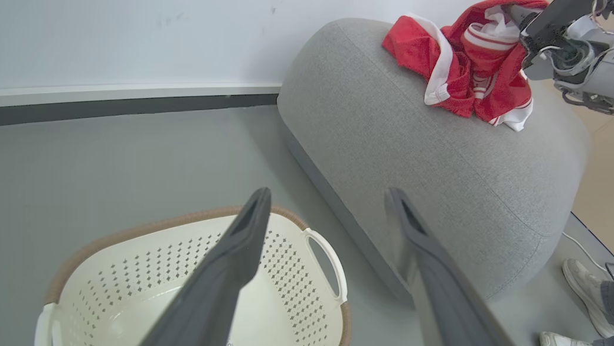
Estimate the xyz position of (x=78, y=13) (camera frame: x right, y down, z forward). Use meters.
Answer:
(-0.328, -0.230, 0.423)

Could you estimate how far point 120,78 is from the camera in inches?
20.80

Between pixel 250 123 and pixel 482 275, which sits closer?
pixel 482 275

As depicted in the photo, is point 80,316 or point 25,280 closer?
point 80,316

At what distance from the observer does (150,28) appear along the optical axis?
494 mm

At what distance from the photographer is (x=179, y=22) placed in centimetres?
51.1

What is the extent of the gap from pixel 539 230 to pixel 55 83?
76.8 cm

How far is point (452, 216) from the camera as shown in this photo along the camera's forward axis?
15.42 inches

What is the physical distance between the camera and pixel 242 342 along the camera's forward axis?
0.42 meters

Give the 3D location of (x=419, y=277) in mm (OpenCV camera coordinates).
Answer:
(32, 30, 77)

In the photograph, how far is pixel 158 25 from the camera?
19.55 inches

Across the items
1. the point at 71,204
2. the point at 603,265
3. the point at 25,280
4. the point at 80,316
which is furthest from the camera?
the point at 603,265

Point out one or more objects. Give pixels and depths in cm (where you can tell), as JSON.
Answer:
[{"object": "seat", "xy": [389, 139], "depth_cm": 44.2}, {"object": "cable", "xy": [593, 261]}, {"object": "clothing", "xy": [466, 63], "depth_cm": 41.9}, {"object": "dark baseboard", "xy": [94, 110], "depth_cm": 53.9}]

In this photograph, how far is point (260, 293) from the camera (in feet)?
1.52

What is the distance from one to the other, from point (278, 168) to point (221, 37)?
0.29 m

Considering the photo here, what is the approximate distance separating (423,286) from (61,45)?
23.07 inches

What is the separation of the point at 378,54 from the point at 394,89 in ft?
0.24

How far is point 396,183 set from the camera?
43.9 cm
